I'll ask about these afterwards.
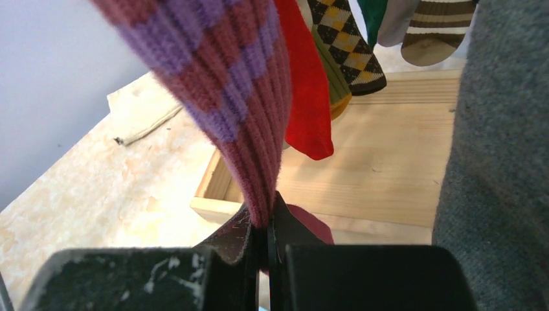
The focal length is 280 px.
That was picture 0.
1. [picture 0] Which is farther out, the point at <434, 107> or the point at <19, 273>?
point at <19, 273>
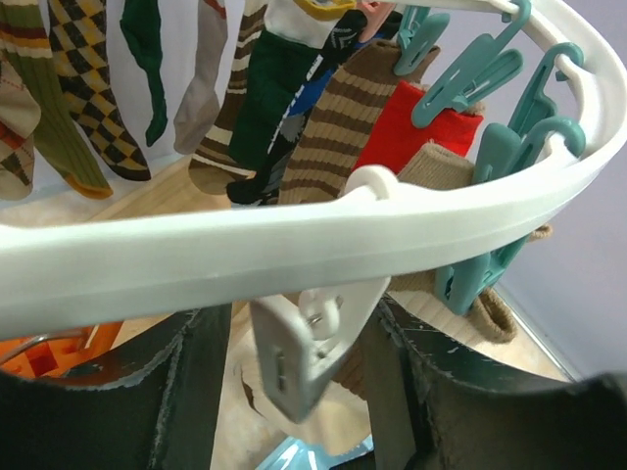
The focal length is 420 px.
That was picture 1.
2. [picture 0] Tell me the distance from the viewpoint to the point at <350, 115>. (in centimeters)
43.3
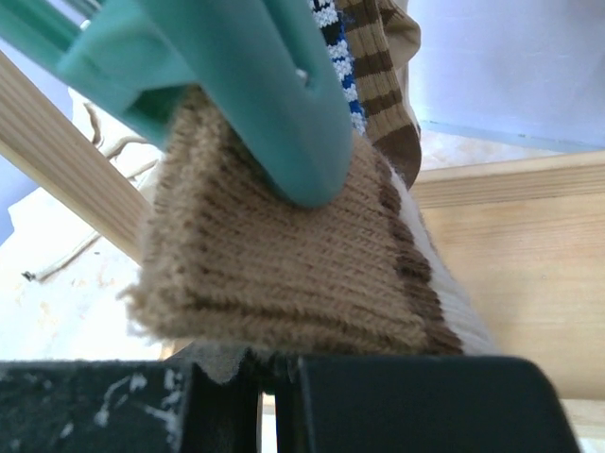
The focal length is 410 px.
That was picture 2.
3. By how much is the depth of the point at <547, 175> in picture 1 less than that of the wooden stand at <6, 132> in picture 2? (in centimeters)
13.9
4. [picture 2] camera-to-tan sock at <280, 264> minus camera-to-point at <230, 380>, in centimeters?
2.1
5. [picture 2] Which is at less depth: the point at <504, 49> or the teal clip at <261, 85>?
teal clip at <261, 85>
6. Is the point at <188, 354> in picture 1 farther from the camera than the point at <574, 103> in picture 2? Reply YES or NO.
NO
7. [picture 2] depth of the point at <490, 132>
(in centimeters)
50.4
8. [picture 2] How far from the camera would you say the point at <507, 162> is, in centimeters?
41.2
